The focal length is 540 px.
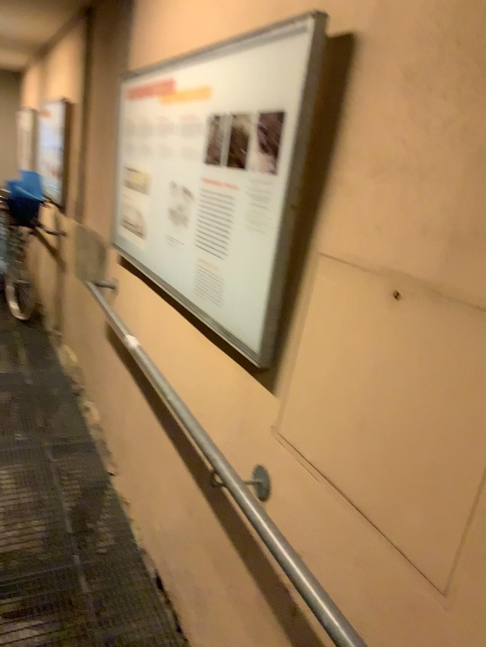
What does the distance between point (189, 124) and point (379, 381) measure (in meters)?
1.38

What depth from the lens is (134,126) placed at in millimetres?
2480

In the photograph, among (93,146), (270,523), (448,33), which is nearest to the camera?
(448,33)

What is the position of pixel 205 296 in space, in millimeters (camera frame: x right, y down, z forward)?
(-123, -69, 1773)

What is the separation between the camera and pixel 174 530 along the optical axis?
2180 millimetres

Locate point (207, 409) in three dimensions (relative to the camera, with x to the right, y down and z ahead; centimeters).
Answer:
(-11, 31, 177)

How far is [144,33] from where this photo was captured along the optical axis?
7.97 ft

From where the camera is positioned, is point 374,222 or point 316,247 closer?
point 374,222

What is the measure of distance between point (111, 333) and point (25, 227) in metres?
2.55

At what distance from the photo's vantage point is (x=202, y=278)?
5.98ft

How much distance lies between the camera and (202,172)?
1927 mm

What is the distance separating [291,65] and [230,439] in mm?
1094

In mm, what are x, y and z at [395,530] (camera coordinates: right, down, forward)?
(297, 418, 1043)

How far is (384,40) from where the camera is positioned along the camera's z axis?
112 cm

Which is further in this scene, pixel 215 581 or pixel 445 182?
pixel 215 581

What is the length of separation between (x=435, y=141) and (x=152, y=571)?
6.24 feet

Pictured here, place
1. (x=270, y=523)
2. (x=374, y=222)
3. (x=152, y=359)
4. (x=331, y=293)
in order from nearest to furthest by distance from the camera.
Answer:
(x=374, y=222), (x=331, y=293), (x=270, y=523), (x=152, y=359)

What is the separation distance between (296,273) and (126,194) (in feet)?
4.33

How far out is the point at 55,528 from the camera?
2.33 m

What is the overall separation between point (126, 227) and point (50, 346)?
2.27m

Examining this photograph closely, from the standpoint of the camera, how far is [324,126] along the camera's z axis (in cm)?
132

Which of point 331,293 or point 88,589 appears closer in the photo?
point 331,293

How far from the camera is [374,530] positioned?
1103 mm
